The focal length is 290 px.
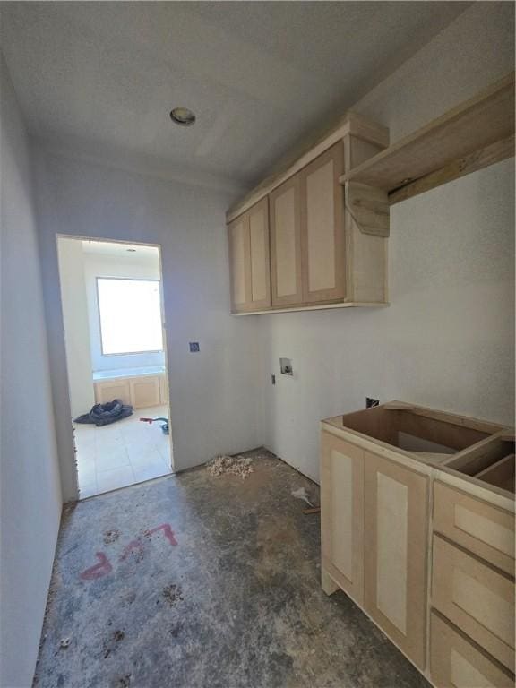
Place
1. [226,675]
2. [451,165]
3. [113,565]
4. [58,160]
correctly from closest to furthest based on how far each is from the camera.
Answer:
[226,675], [451,165], [113,565], [58,160]

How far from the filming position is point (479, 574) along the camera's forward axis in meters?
0.86

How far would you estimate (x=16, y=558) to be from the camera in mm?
1088

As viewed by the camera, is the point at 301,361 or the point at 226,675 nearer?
the point at 226,675

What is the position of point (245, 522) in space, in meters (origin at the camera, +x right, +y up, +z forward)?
(-0.09, -1.26, 2.01)

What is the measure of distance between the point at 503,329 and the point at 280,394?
1.87 meters

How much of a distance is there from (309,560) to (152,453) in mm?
2081

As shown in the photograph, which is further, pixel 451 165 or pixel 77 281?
pixel 77 281

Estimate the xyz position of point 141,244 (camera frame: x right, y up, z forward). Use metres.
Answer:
(-1.02, 0.87, 2.49)

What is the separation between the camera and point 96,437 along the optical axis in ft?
12.1

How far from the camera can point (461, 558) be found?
90 centimetres

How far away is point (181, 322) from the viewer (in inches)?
105

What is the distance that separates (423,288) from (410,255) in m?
0.20

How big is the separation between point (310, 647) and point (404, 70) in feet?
9.30

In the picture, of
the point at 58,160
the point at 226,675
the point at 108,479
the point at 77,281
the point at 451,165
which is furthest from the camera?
the point at 77,281

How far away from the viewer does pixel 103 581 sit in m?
1.59

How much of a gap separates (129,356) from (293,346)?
13.4 ft

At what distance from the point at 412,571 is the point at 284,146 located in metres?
2.65

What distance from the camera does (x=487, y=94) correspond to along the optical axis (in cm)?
96

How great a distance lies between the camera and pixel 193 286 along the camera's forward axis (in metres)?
2.71

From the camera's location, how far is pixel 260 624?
134 centimetres

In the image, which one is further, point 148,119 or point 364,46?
point 148,119

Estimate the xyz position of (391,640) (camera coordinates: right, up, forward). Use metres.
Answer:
(0.54, -1.19, 1.15)
